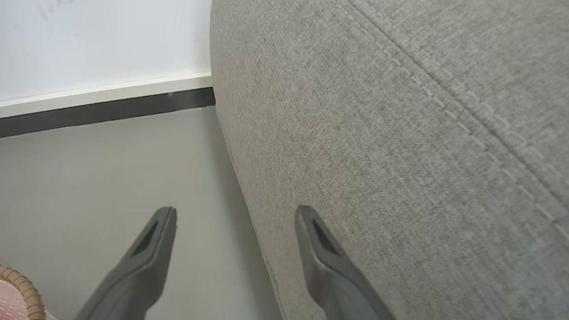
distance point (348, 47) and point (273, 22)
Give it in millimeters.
It comes to 74 millimeters.
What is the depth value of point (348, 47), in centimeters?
Its depth is about 14.9 centimeters.
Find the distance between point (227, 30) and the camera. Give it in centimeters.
I'd say 27.8 centimeters.
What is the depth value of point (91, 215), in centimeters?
39.8 centimeters from the camera.
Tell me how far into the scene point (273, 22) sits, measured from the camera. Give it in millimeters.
About 203 millimeters from the camera.
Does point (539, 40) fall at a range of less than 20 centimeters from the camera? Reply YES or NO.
YES.
